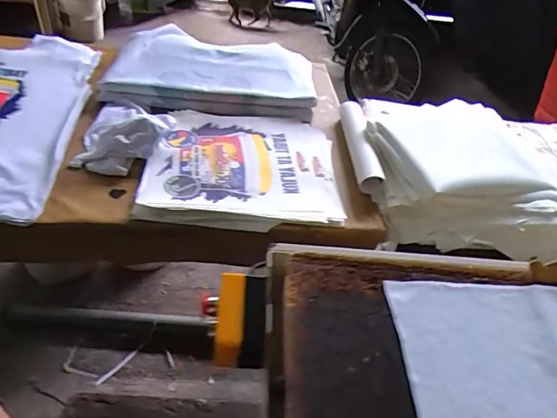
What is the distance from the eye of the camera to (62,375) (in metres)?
1.377

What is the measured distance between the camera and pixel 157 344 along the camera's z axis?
152.3 centimetres

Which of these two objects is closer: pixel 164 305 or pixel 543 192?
pixel 543 192

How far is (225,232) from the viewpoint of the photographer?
90.6 centimetres

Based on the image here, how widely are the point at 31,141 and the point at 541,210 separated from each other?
3.674 ft

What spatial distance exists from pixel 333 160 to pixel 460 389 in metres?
0.675

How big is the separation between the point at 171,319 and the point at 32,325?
0.482 m

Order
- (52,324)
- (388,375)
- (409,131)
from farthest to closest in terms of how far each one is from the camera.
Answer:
(52,324) → (409,131) → (388,375)

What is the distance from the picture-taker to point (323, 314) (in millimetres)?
565

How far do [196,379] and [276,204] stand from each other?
801mm

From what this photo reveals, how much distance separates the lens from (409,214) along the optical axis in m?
0.960

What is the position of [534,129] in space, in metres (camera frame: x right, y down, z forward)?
(0.819, -0.255, 1.511)

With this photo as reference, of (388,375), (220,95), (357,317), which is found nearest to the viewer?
(388,375)

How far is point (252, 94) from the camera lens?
1.189 meters

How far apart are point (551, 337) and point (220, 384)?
1082mm

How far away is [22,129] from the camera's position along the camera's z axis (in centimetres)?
104.6

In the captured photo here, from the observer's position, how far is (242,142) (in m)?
1.093

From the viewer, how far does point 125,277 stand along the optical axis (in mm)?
1646

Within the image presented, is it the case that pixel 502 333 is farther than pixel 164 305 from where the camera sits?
No

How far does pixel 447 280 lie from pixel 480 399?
0.535 ft

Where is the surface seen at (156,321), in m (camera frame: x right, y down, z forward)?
(-0.407, 0.375, 1.511)

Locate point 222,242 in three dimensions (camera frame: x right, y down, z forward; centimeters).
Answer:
(-11.4, 6.8, 93.2)

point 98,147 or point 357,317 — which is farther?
point 98,147
